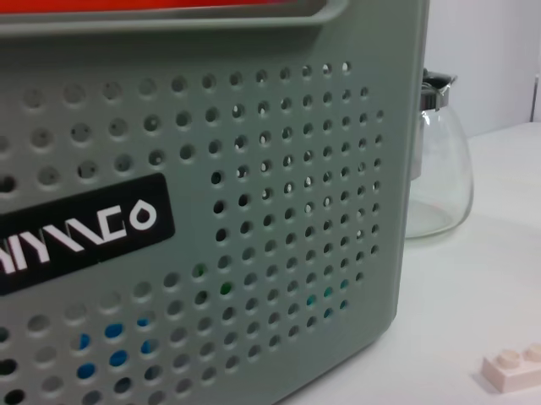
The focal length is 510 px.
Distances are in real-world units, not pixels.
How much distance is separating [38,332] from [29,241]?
1.09 inches

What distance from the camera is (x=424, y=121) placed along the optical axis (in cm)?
36.5

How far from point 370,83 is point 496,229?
0.840ft

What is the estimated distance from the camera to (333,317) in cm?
22.9

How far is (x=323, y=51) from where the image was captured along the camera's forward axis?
18.6 centimetres

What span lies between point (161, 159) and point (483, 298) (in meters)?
0.236

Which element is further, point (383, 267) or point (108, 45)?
point (383, 267)

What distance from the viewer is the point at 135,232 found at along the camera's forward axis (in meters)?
0.158

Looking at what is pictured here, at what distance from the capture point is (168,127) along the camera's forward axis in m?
0.155

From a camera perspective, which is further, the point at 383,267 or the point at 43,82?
the point at 383,267

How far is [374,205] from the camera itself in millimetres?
233

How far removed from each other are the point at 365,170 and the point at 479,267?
175mm

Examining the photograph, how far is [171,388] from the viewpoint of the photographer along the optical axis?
0.182 m

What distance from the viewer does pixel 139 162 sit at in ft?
0.500

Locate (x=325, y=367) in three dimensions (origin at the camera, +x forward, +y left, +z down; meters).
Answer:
(0.236, -0.028, 0.074)

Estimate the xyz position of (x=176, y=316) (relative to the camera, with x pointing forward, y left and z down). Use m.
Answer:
(0.175, 0.030, 0.038)

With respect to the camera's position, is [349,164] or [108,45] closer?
[108,45]
